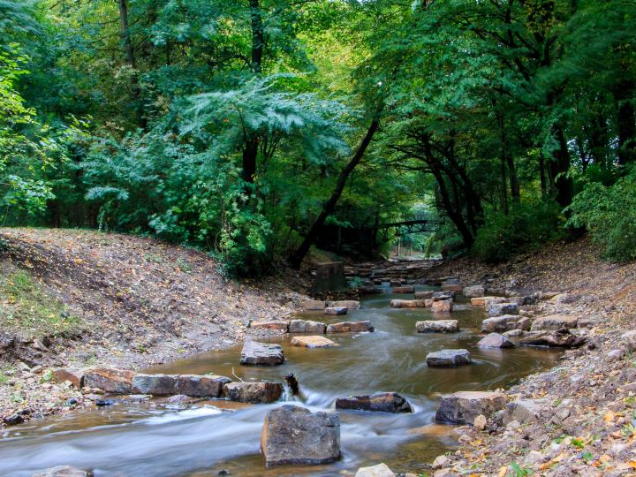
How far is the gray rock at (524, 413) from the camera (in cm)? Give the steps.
Edges: (504, 411), (547, 409)
Real span: about 34.3 cm
Span in pixels = sqrt((547 - 504)^2 + (411 - 409)^2) = 43 px
Focal length: about 580 px
Distance = focal length * real span / span in pixels = 580 * 34.3 / 43 = 462.7 cm
